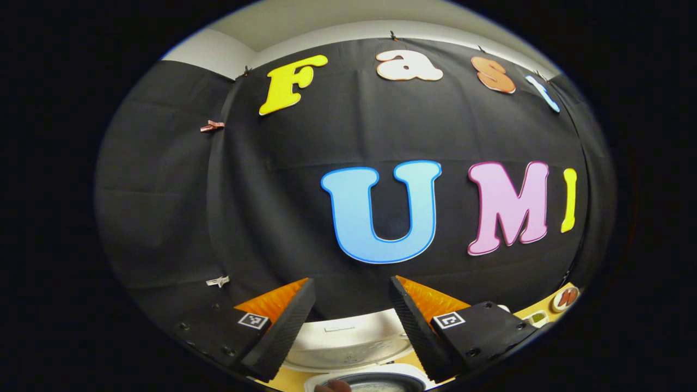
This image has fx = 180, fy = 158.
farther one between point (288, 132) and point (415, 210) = Point (288, 132)
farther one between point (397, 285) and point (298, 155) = Point (298, 155)
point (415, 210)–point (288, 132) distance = 0.490m
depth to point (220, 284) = 0.472m
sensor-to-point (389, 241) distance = 0.452m
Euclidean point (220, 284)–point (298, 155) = 0.650m
